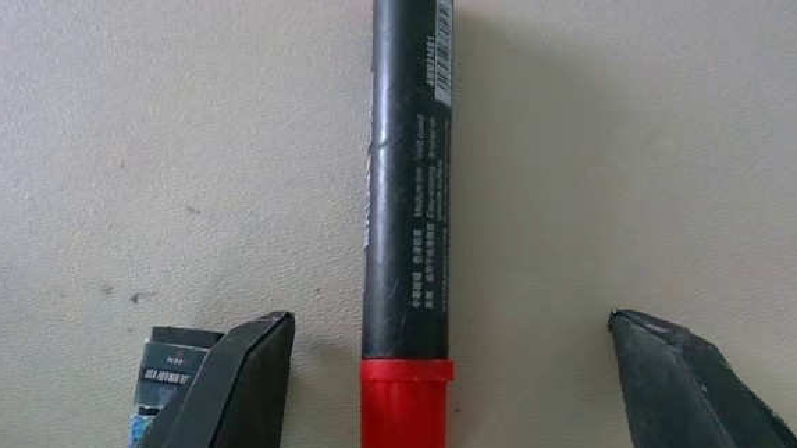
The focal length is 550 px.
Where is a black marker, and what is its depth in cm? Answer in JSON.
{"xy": [402, 217], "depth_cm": 10.5}
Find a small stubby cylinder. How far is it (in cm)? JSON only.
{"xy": [159, 372], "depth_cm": 10.4}
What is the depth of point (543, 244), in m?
0.117
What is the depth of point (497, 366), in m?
0.114
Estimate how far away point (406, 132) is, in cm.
10.7
